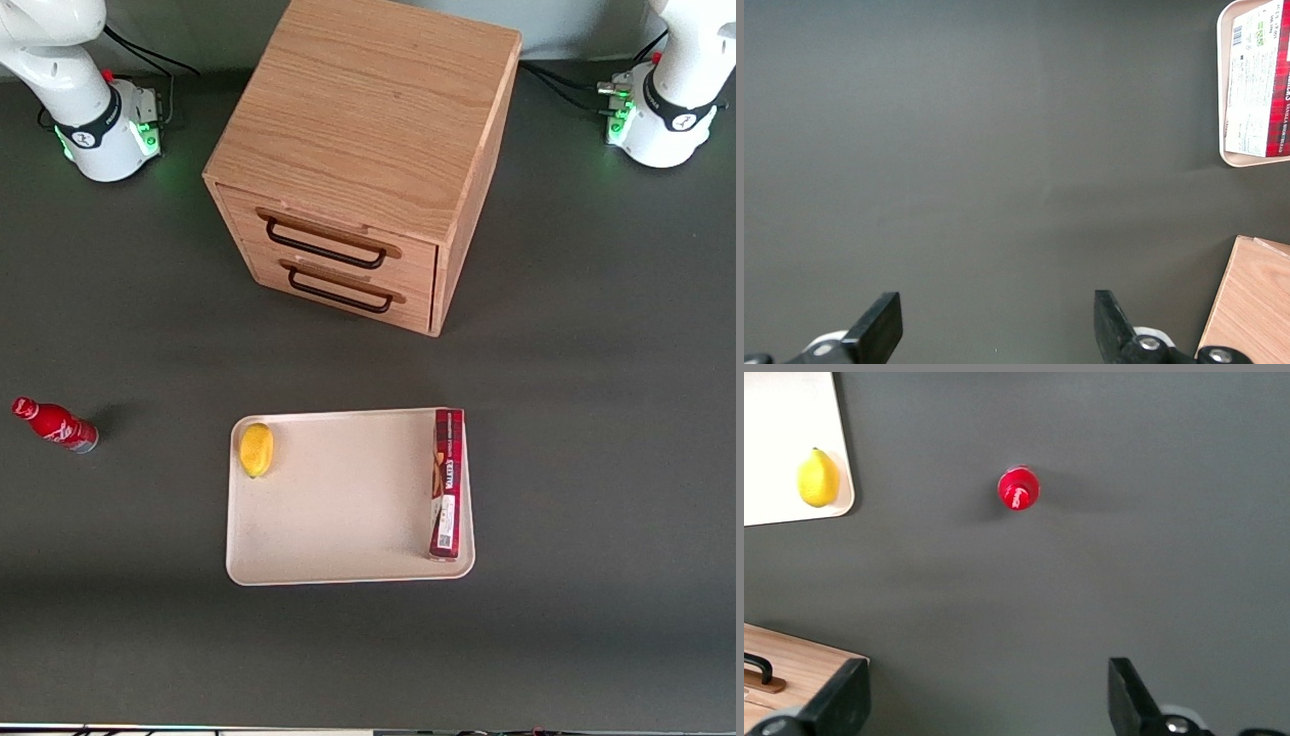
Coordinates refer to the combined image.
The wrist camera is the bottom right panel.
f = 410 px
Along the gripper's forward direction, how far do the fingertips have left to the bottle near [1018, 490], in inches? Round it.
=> 14 in
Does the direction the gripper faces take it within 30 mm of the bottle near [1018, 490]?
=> No
